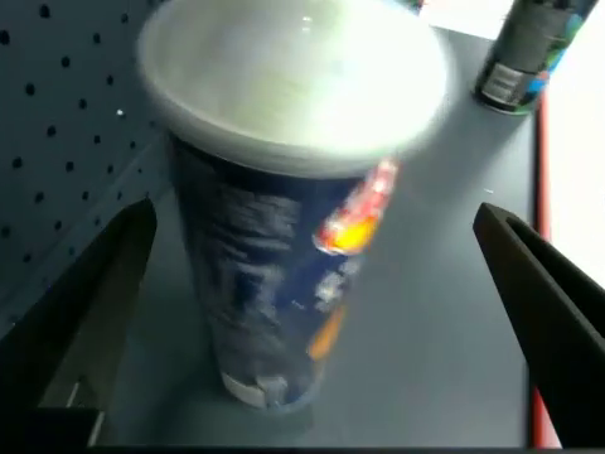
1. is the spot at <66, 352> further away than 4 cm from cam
Yes
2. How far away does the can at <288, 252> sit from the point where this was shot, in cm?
The distance from the camera to the can at <288, 252> is 11.6 cm.
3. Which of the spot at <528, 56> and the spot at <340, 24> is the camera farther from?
In this photo, of the spot at <528, 56> and the spot at <340, 24>, the more distant one is the spot at <528, 56>.
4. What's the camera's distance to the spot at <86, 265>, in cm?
From the viewpoint of this photo, the spot at <86, 265> is 9.2 cm away.
